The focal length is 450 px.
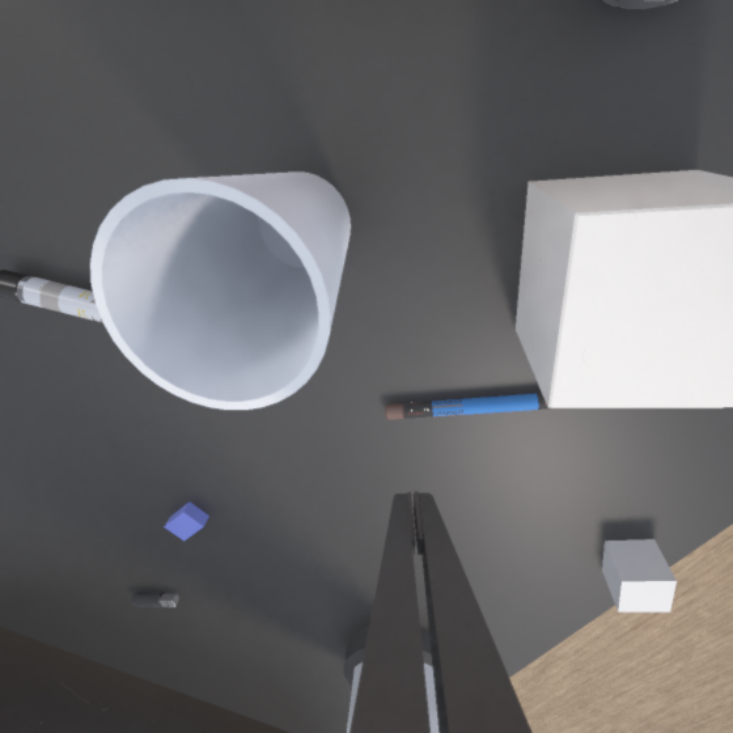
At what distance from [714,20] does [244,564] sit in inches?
15.50

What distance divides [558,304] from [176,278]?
128 mm

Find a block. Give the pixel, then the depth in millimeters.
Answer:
[638,576], 264 millimeters

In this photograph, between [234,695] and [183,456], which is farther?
[234,695]

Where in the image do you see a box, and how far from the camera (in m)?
(630, 289), 0.139 m

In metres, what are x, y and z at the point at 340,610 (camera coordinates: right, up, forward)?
(-0.020, -0.194, 0.357)

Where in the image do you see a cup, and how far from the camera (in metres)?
[223, 283], 0.176 metres

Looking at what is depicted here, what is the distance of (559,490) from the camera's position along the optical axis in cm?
27.2

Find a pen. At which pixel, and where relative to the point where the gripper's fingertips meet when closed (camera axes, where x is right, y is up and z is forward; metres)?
[466,406], offset (0.039, 0.021, 0.099)

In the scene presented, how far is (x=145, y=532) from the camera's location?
336 mm

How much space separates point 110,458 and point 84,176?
181 mm

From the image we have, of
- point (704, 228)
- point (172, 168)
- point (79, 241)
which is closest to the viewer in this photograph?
point (704, 228)

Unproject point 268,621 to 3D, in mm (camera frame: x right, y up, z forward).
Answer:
(-81, -213, 375)

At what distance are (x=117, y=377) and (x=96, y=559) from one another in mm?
188

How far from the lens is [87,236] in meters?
0.225

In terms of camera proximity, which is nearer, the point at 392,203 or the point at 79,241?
the point at 392,203

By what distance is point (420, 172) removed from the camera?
194 millimetres

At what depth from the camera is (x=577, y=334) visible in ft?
0.486

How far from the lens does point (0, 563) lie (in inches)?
14.88

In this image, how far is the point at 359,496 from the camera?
0.293 m

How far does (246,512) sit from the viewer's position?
1.026 feet
